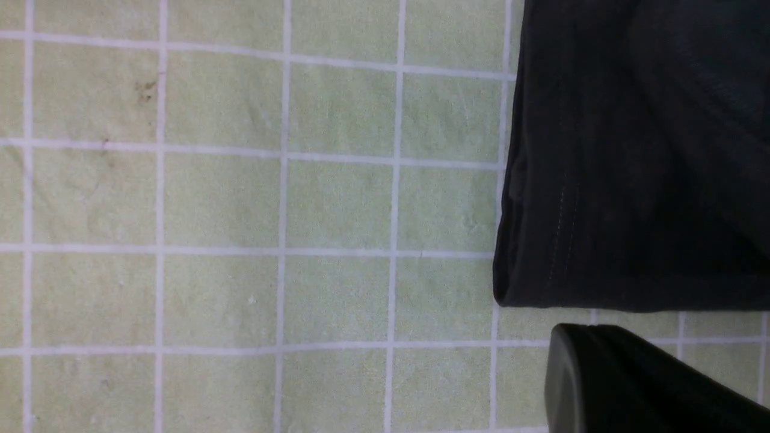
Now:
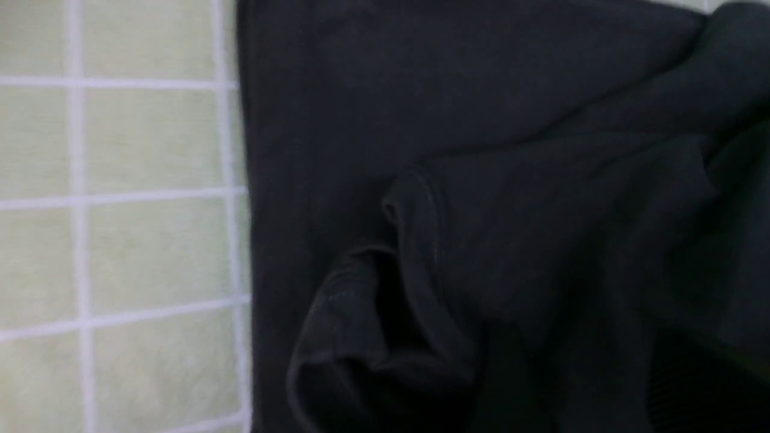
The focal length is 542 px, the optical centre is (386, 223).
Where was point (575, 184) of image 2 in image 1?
out of view
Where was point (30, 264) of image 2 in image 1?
[369, 15]
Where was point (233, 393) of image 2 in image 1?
[493, 148]
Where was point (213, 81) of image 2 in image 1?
out of view
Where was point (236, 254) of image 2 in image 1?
[510, 37]
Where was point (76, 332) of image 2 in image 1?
[392, 73]
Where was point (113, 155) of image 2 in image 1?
out of view
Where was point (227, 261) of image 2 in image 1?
[503, 42]
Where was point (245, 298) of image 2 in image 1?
[512, 75]
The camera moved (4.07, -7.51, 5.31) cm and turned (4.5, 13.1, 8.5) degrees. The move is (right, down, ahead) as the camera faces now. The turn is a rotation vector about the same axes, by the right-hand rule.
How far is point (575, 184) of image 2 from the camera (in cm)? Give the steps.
Match in image 1: out of view, so can't triangulate
Estimated depth ≈ 24.7 cm
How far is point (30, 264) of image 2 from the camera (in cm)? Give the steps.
Match in image 1: (369, 15)
Lens distortion: small
Without the rotation = (369, 15) rotated by (-4.5, -13.1, -8.5) degrees = (216, 69)
Parallax in y = 69 - 264 = -195 px
Pixels from centre = 69 - 223 = -154 px
Depth = (focal length · move down - pixels from centre · move ahead) / parallax = (542 · (-7.51) - (-154) · 5.31) / (-195) = (-4070.42 - (-817.74)) / (-195) = -3252.68 / (-195) = 16.7 cm
